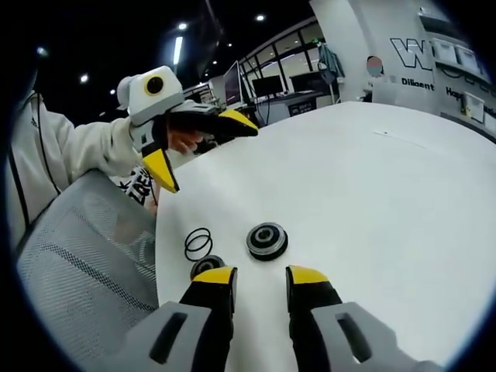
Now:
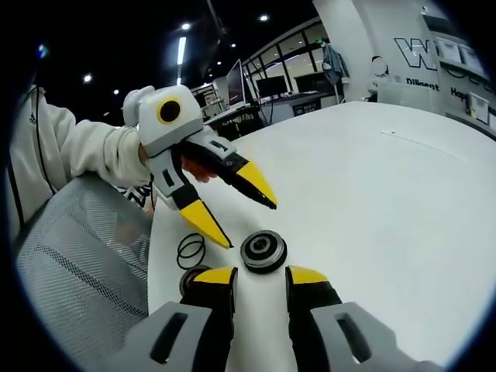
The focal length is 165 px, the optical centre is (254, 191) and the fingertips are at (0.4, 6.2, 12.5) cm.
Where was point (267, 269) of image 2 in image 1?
[271, 256]
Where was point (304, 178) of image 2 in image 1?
[302, 176]
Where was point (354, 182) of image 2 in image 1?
[348, 179]
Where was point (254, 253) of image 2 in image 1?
[259, 241]
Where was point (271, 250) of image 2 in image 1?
[274, 240]
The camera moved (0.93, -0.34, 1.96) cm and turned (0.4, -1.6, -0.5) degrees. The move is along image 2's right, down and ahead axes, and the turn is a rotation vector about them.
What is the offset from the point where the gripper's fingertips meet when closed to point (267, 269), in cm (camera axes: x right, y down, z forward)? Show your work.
Same point in image 1: (271, 256)
Lens distortion: too large to triangulate
Depth by eye ≈ 13.4 cm
Right of the camera ≈ 1.2 cm
Down from the camera ≈ 6.9 cm
From the fingertips = (right, down, depth) - fingertips = (1.2, 6.9, 13.4) - (0.4, 6.2, 12.5) = (0.8, 0.7, 0.9) cm
Between the fingers? maybe
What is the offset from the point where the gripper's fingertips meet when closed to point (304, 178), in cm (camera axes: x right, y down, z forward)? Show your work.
Same point in image 1: (302, 176)
Lens distortion: small
With the camera's turn undone = (302, 176) rotated by (-0.4, 1.6, 0.5) degrees = (307, 177)
Disparity in x = 307 - 304 = 3 px, too small to triangulate
Depth by eye ≈ 25.3 cm
Right of the camera ≈ 7.9 cm
Down from the camera ≈ -2.0 cm
From the fingertips = (right, down, depth) - fingertips = (7.9, -2.0, 25.3) - (0.4, 6.2, 12.5) = (7.5, -8.2, 12.8) cm
Between the fingers? no
